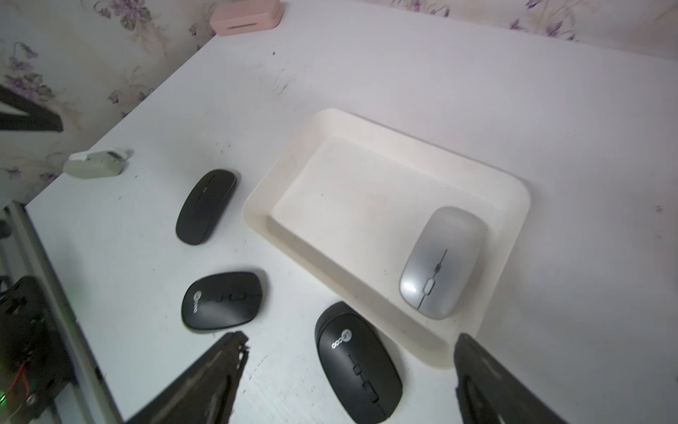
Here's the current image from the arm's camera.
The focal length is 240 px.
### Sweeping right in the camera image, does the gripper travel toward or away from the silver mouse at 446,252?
toward

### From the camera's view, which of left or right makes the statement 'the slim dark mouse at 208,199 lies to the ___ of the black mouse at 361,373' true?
left

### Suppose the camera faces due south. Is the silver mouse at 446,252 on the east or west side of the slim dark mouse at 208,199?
west

